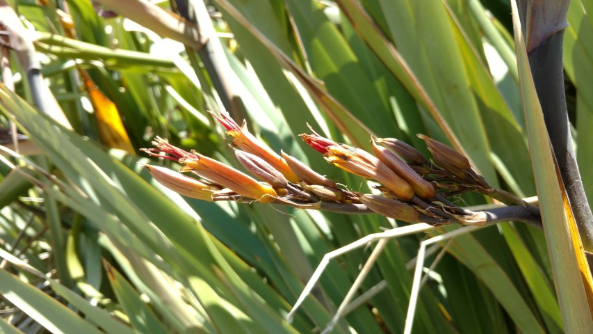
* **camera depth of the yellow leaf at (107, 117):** 61.5 centimeters.
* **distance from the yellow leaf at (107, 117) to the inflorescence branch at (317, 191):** 37.4 centimeters.
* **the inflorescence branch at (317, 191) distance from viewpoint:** 27.1 centimeters.
